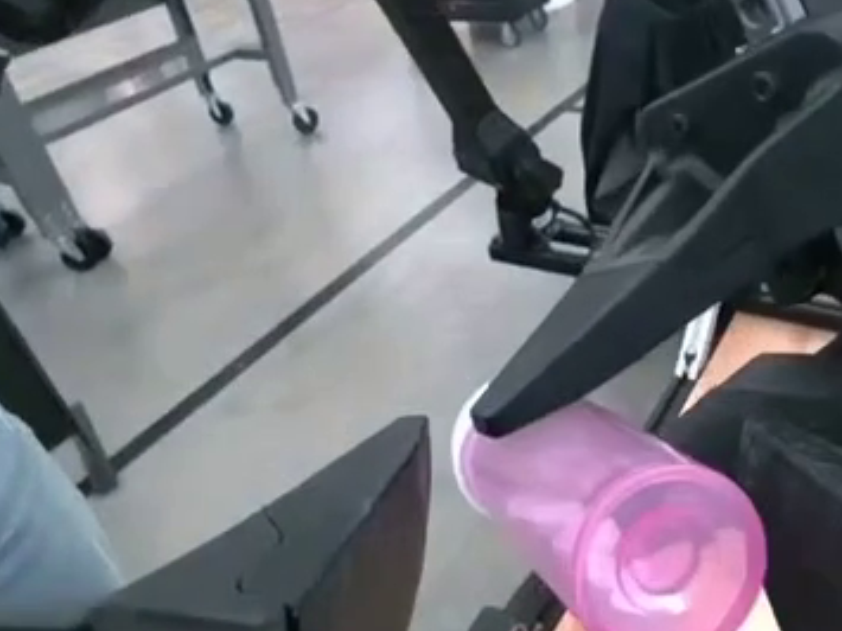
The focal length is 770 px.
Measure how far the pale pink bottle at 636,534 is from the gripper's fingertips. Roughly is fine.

2 centimetres away.

